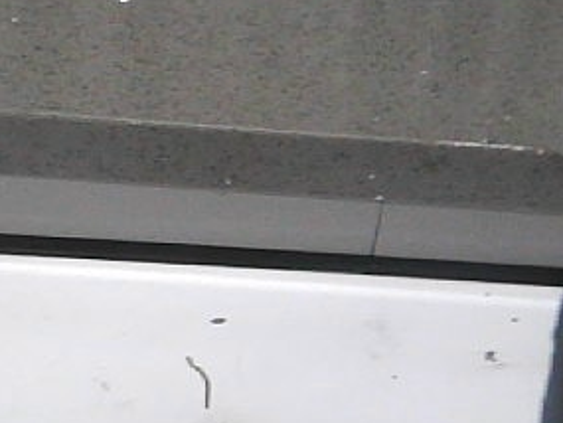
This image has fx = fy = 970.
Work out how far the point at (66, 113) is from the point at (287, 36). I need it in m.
0.169
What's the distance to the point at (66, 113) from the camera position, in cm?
50.3
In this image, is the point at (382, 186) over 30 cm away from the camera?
Yes
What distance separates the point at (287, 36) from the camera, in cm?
60.9
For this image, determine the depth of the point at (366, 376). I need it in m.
0.509
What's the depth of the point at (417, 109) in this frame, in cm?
54.7
